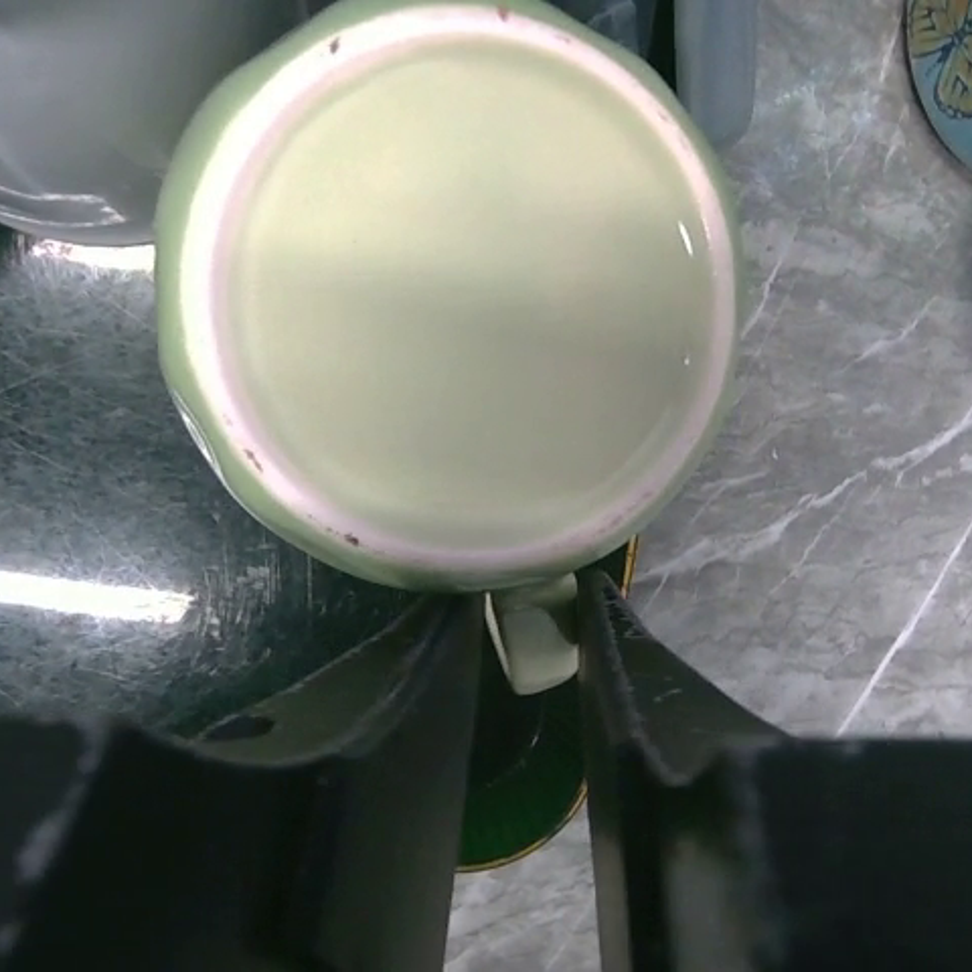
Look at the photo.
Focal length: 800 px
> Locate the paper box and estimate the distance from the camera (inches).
I can't spot any paper box.
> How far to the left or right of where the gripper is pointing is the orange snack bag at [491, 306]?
I can't answer that: there isn't an orange snack bag in the photo.
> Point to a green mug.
[452, 284]
